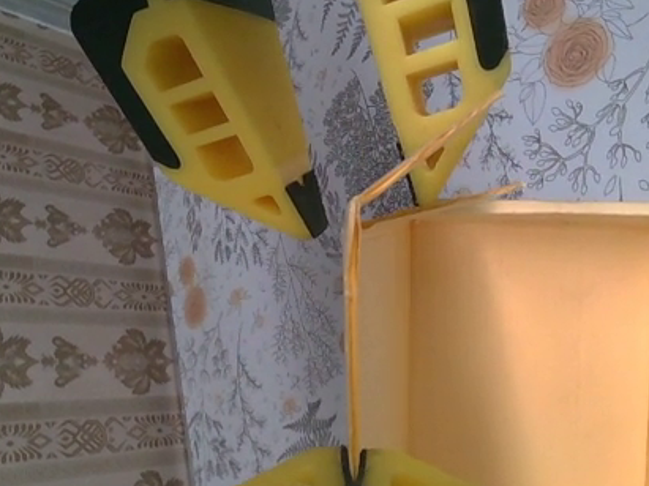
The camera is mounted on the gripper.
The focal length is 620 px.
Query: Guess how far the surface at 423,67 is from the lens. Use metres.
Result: 0.123 metres
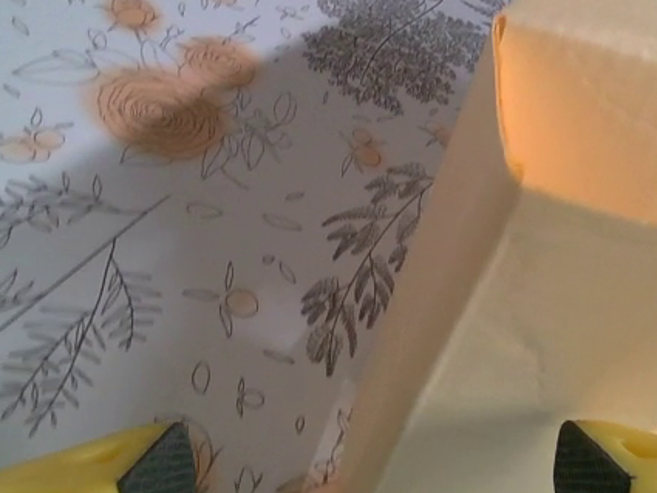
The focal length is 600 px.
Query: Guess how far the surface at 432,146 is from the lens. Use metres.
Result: 0.255 metres
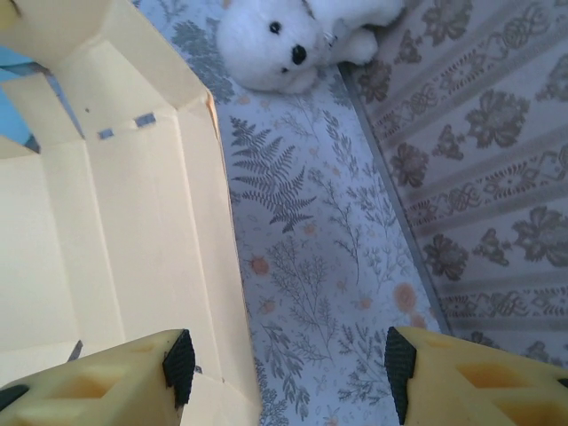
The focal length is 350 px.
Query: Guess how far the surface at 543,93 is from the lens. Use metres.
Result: 0.348 metres
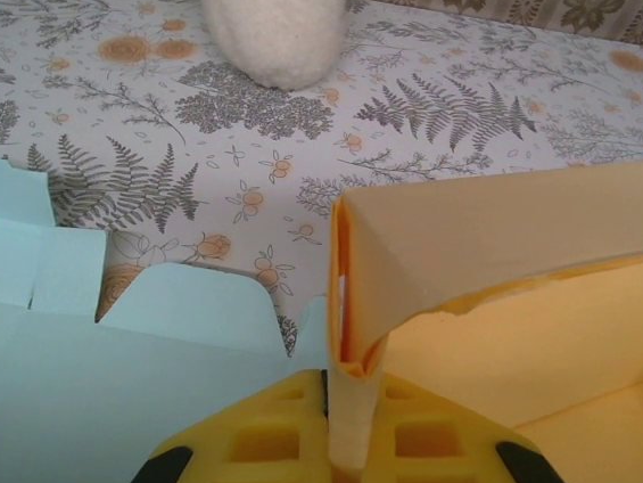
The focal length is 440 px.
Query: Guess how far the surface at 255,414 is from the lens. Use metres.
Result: 0.074 metres
